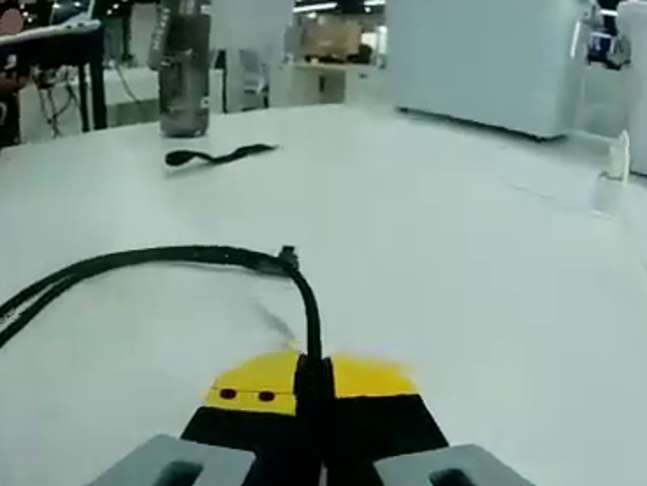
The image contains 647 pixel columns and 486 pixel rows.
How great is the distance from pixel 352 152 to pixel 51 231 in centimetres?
32.5

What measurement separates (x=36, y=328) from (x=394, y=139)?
46.5cm

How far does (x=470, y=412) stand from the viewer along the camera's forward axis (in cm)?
11.7

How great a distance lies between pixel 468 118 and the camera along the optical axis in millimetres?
626

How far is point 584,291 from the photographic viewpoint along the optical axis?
0.175 m

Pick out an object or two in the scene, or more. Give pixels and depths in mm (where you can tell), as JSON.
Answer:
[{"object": "Velcro strap", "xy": [220, 157], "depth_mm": 365}, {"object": "worktop", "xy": [484, 265], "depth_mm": 207}, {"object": "cable", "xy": [115, 261]}]

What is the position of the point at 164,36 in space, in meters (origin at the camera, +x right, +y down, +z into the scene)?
(-0.194, -0.239, 0.364)

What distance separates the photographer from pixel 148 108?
1.800 metres

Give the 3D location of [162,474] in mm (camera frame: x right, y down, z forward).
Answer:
(-29, 44, 54)

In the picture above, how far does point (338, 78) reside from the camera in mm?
3437

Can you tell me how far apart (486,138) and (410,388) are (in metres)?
0.543

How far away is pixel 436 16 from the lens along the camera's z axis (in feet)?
1.868

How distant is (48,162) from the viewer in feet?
1.129

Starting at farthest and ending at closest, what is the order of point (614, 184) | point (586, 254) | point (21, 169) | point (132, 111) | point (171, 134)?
point (132, 111) → point (171, 134) → point (21, 169) → point (614, 184) → point (586, 254)

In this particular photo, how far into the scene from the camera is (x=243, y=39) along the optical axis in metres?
4.398

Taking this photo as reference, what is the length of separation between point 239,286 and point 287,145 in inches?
11.38

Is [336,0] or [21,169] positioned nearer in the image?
[21,169]
